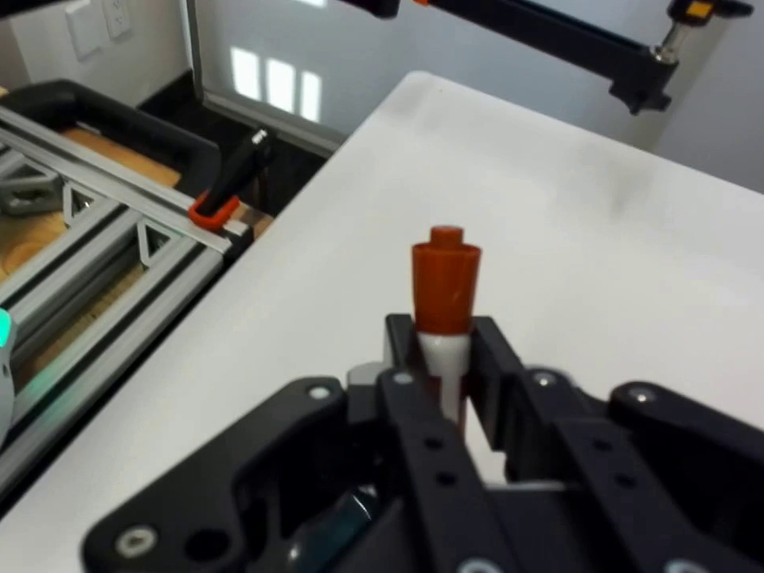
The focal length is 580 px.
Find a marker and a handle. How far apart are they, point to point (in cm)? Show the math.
Marker: at (446, 259), depth ≈ 15.3 cm
Handle: at (60, 104), depth ≈ 55.3 cm
Offset in the image plane ≈ 33.2 cm
Depth offset = 55.3 - 15.3 = 40.0 cm
Total distance = √(offset in the image plane² + depth offset²) = √(33.2² + 40.0²) = 52.0 cm
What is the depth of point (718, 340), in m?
0.446
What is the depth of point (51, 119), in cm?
55.3
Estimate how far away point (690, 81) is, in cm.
104.3
